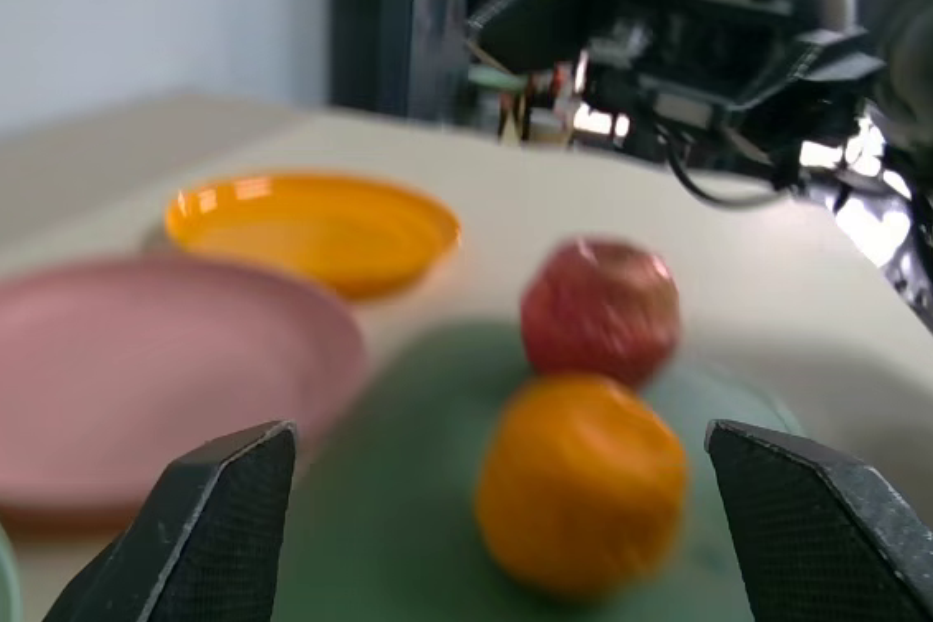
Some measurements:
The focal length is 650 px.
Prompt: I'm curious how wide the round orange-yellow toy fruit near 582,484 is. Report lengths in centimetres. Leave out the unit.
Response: 6.3

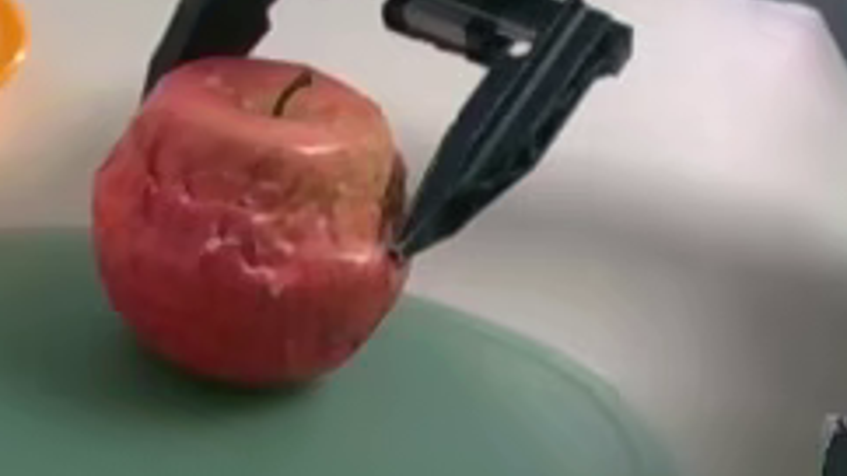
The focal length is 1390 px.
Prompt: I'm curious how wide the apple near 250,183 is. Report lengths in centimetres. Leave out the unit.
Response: 6.7

